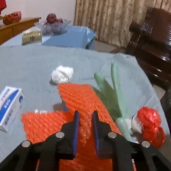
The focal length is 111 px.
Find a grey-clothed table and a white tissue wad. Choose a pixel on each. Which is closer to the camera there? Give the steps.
Grey-clothed table: at (13, 63), depth ≈ 36.3 cm
White tissue wad: at (61, 75), depth ≈ 27.5 cm
Compare the depths: 27.5 < 36.3
Answer: white tissue wad
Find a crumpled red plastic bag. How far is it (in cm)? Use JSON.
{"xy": [149, 122], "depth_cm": 17.1}
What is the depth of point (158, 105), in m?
0.239
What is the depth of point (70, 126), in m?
0.091
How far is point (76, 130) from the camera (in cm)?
8.7
